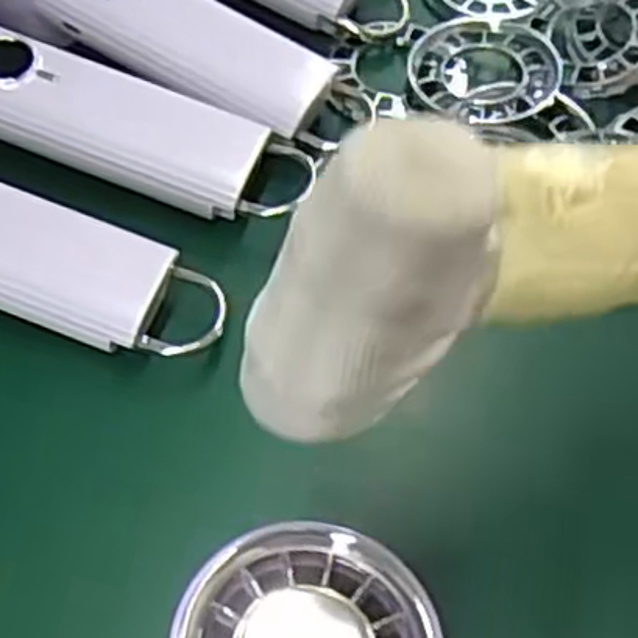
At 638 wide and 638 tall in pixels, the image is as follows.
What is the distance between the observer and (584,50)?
1.397 ft

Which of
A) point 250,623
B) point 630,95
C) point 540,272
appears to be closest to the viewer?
point 540,272

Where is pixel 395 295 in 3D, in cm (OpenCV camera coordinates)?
(1.3, -0.4, 17.0)

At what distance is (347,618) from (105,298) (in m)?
0.139

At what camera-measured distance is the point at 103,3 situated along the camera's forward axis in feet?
1.258

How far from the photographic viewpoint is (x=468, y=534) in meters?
0.323

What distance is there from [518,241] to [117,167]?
0.674ft

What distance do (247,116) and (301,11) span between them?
0.235ft

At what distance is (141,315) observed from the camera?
0.324m

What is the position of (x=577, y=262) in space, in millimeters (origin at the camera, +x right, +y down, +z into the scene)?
(49, -11, 197)

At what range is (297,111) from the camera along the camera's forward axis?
1.224 feet

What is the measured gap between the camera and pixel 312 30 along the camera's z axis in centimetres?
42.5

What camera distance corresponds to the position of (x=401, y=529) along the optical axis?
0.323 meters

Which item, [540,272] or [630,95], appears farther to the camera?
[630,95]

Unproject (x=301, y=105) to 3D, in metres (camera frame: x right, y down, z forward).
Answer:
(-0.006, -0.079, 0.373)

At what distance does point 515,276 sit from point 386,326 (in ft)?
0.106

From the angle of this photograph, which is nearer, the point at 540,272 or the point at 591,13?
the point at 540,272

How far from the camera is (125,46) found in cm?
38.6

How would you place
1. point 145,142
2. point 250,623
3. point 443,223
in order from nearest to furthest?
point 443,223
point 250,623
point 145,142

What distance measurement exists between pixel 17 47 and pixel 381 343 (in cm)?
24.6

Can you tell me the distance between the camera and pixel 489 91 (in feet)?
1.320

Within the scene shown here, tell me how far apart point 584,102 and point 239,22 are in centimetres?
13.9

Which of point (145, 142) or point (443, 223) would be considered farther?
point (145, 142)
